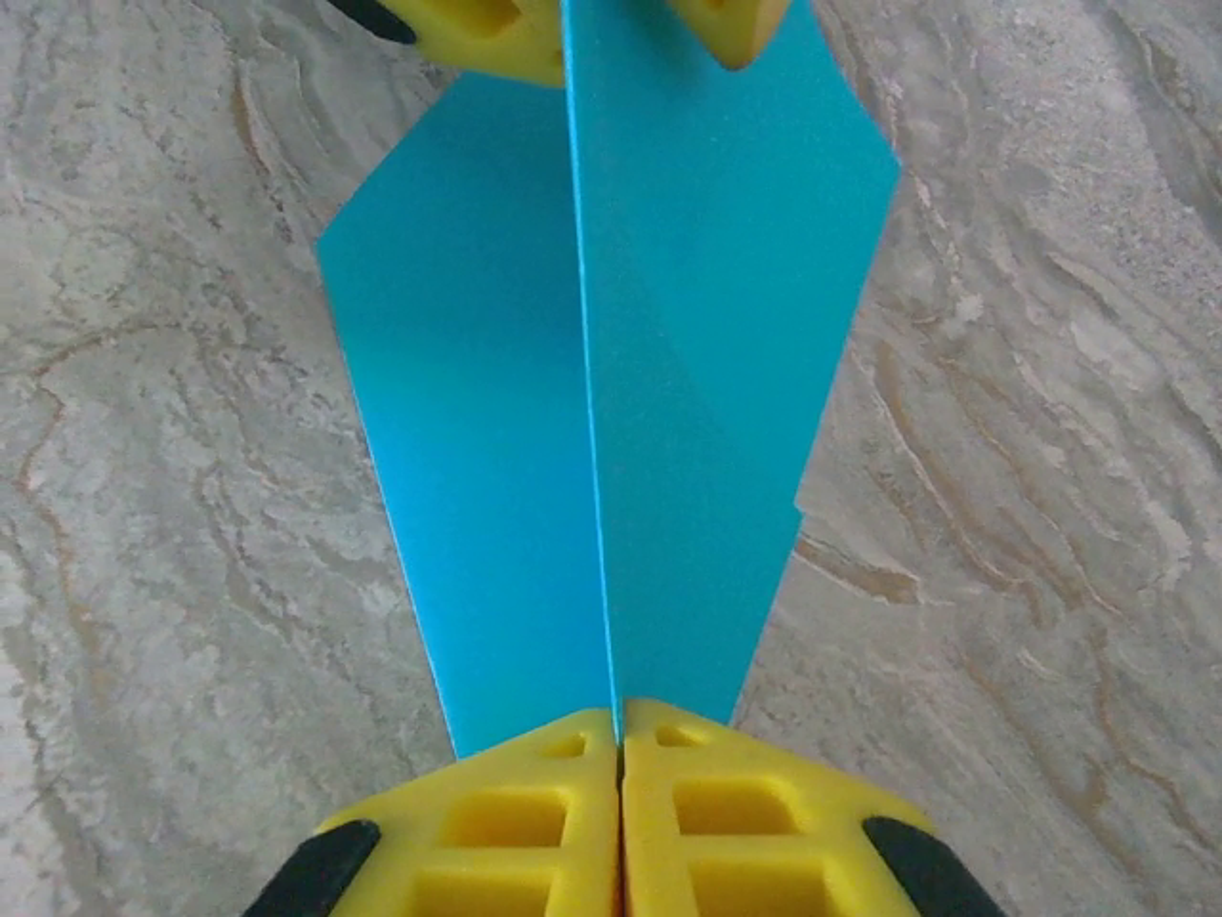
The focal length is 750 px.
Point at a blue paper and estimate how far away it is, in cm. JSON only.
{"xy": [524, 367], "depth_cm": 12.4}
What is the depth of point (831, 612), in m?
0.125
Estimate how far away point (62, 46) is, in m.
0.132
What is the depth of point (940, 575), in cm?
13.3
